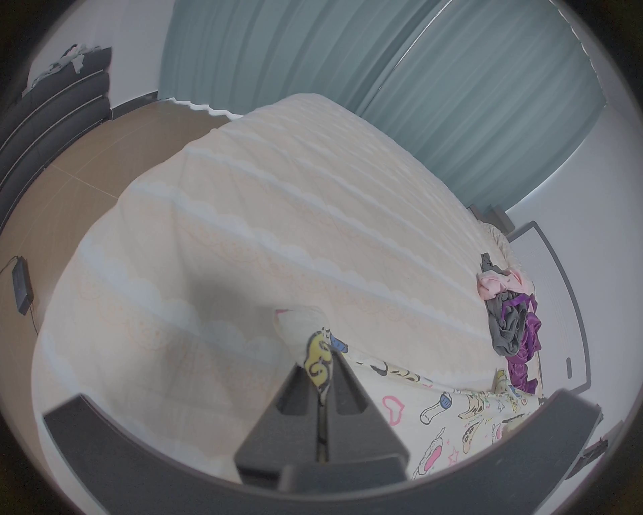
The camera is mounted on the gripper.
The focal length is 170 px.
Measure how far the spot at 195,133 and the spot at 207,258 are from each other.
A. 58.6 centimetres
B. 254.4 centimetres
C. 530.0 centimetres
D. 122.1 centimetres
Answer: D.
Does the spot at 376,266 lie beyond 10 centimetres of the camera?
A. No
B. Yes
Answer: B.
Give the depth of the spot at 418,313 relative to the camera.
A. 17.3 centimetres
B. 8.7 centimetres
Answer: A.
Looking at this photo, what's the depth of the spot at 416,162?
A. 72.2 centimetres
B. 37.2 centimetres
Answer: A.
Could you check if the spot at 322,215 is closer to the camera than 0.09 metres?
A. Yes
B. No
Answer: B.
